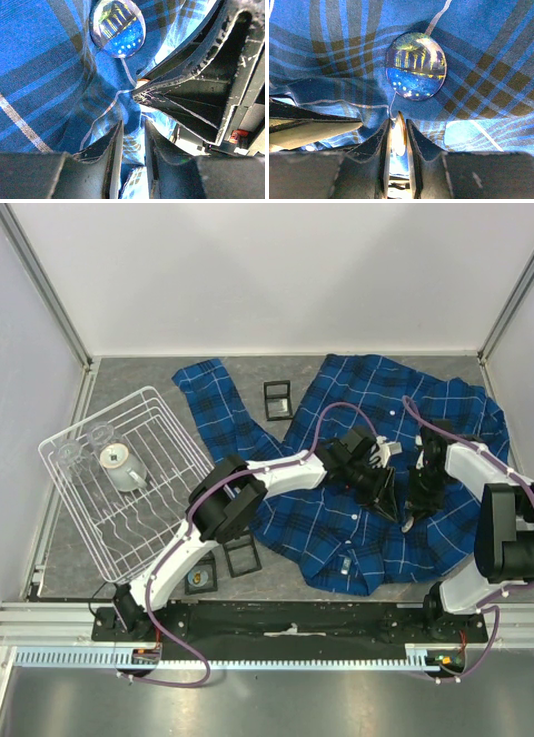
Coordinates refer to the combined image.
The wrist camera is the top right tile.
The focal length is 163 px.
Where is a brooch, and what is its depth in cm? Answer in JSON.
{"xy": [416, 65], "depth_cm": 10.0}
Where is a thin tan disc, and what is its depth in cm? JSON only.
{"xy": [398, 134], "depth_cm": 14.0}
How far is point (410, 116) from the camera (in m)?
0.119
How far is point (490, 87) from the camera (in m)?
0.080
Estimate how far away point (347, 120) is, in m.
0.135
